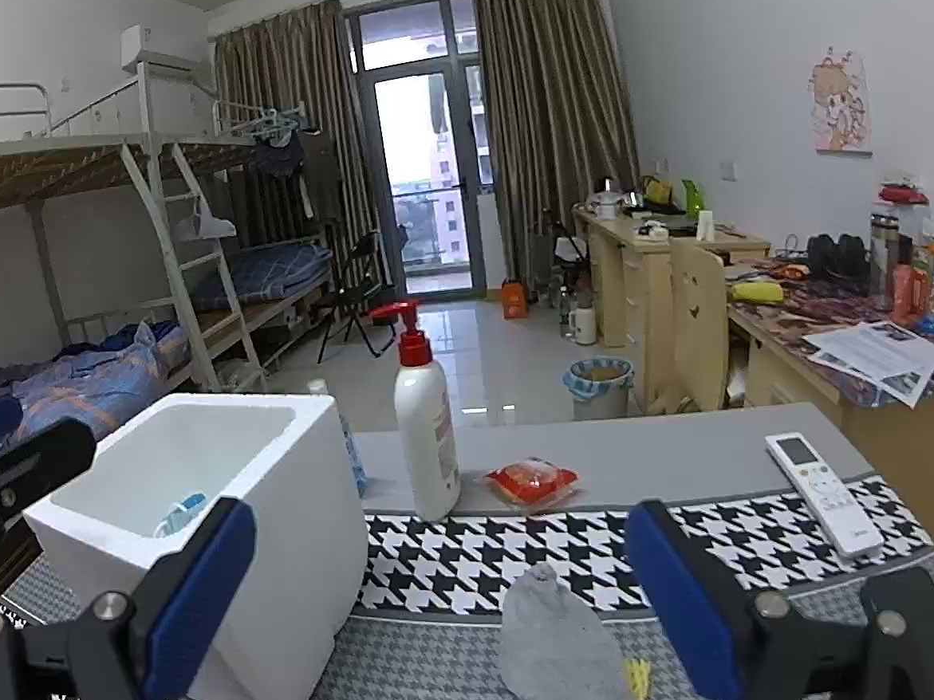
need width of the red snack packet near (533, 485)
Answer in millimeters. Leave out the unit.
73
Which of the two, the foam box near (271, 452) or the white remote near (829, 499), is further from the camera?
white remote
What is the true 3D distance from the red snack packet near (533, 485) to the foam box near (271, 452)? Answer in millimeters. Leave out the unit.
249
